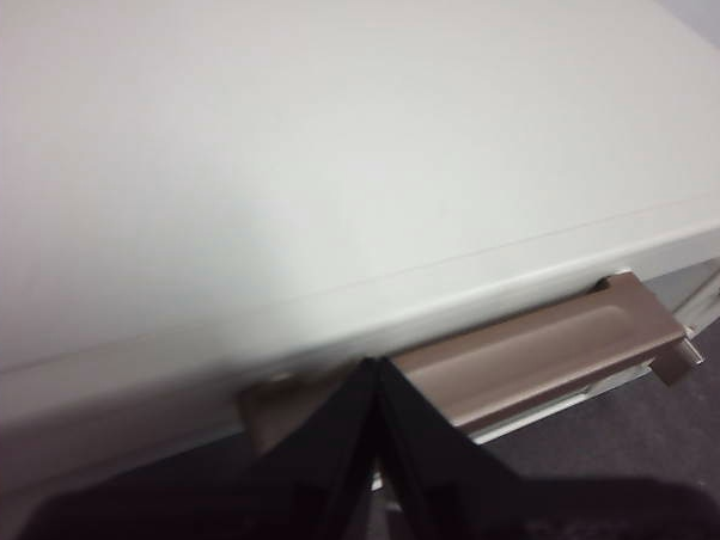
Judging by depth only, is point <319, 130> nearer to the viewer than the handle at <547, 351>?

no

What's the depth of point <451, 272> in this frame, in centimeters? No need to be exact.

15cm

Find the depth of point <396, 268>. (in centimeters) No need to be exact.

15cm

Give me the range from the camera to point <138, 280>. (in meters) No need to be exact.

0.13m

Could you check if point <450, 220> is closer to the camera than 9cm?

no

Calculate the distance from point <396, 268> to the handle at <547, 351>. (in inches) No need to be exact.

2in

